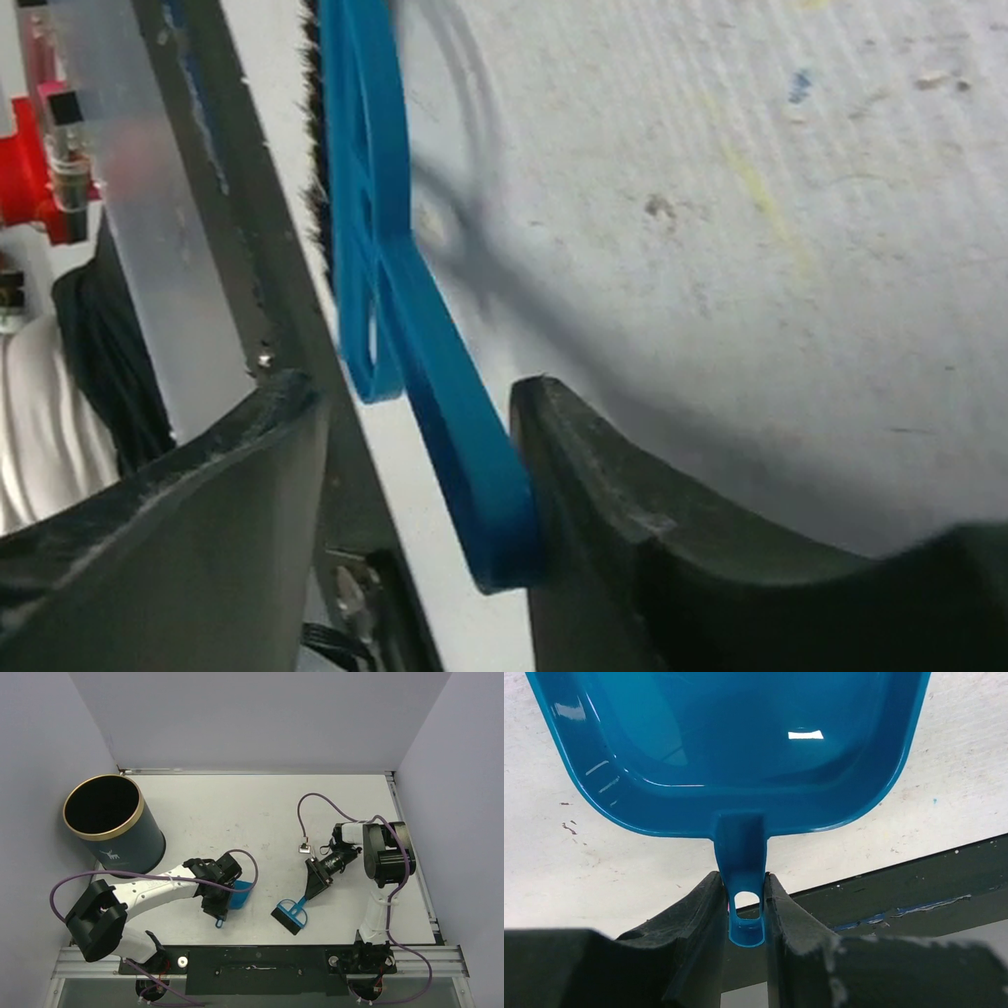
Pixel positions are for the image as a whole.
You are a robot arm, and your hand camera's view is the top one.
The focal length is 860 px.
[request] For the blue plastic brush near [357, 174], what's the left/right correction for the gripper?
[reply] 0.5 inches to the left.
[request] how far till the fingertips are even with the blue plastic brush near [357, 174]
a) 1.0 inches b) 2.2 inches c) 1.5 inches d) 0.6 inches
[reply] b
